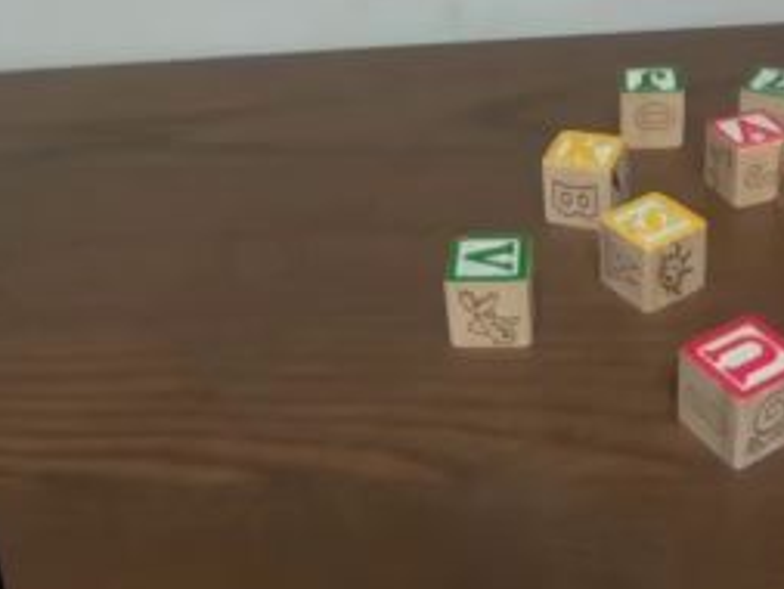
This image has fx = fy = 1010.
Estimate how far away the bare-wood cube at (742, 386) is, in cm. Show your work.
True span: about 4.1 cm
Edges: (714, 329), (774, 449)
Apparent span = sqrt((774 - 714)^2 + (449 - 329)^2) = 134 px
Distance from the camera = focal length * true span / apparent span = 1010 * 4.1 / 134 = 30.9 cm
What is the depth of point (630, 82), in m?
0.48
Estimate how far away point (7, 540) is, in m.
0.31
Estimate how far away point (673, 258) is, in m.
0.37
